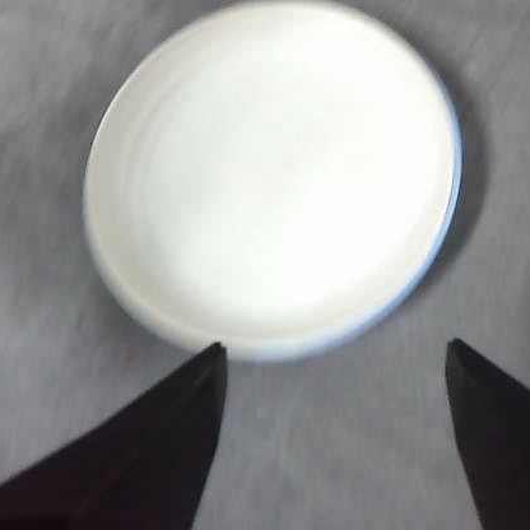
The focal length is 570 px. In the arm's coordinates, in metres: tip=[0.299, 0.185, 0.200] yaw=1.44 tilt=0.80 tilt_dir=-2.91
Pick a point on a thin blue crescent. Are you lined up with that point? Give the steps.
Thin blue crescent: pixel (455, 186)
Going straight down, the gripper lands at: (458, 407)
Offset right in the image ≈ 0.010 m
Offset up in the image ≈ 0.100 m
Image right, in the arm's axes = (cos(yaw), sin(yaw)) = (cos(1.44), sin(1.44)) = (0.130, 0.991)
Image up, in the arm's axes = (-sin(yaw), cos(yaw)) = (-0.991, 0.130)
Move = offset right × image right + offset up × image up = 0.010 × (0.130, 0.991) + 0.100 × (-0.991, 0.130) = (-0.098, 0.023) m
Goal = tip + move = (0.299, 0.185) + (-0.098, 0.023) = (0.201, 0.208) m
Distance to move = √((-0.098)² + 0.023²) = 0.101 m
Lined up (within 0.02 m)? 0.101 ≥ 0.02, so no
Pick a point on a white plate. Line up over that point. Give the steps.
White plate: pixel (274, 173)
Going straight down, the gripper lands at: (458, 407)
Offset right in the image ≈ -0.094 m
Offset up in the image ≈ 0.130 m
Image right, in the arm's axes = (cos(yaw), sin(yaw)) = (cos(1.44), sin(1.44)) = (0.130, 0.991)
Image up, in the arm's axes = (-sin(yaw), cos(yaw)) = (-0.991, 0.130)
Move = offset right × image right + offset up × image up = -0.094 × (0.130, 0.991) + 0.130 × (-0.991, 0.130) = (-0.141, -0.076) m
Goal = tip + move = (0.299, 0.185) + (-0.141, -0.076) = (0.158, 0.109) m
Distance to move = √((-0.141)² + (-0.076)²) = 0.160 m
Lined up before moving (within 0.02 m)? 0.160 ≥ 0.02, so no
